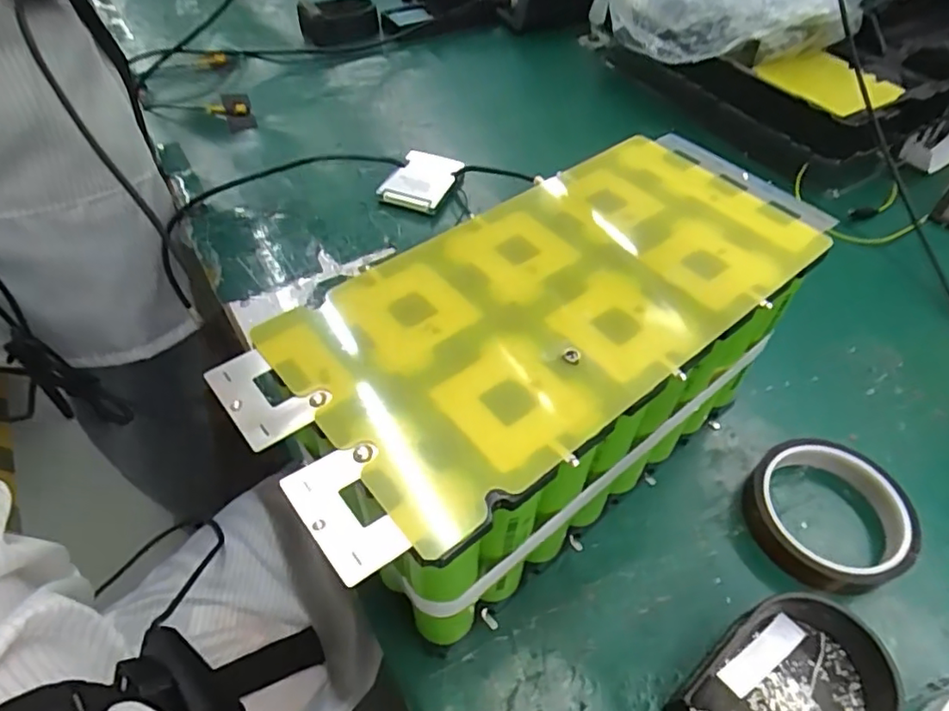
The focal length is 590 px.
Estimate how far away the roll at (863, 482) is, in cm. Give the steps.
Opposite edges: (743, 517), (918, 517)
Physical size ≈ 10.7 cm
Size in the image = 918 − 743 = 175 px
Distance = focal length × physical size / size in the image = 590 × 10.7 / 175 = 36.1 cm
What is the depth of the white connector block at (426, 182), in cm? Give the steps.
Opposite edges: (376, 194), (465, 165)
Physical size ≈ 9.4 cm
Size in the image = √((465 − 376)² + (194 − 165)²) = 94 px
Distance = focal length × physical size / size in the image = 590 × 9.4 / 94 = 59.0 cm
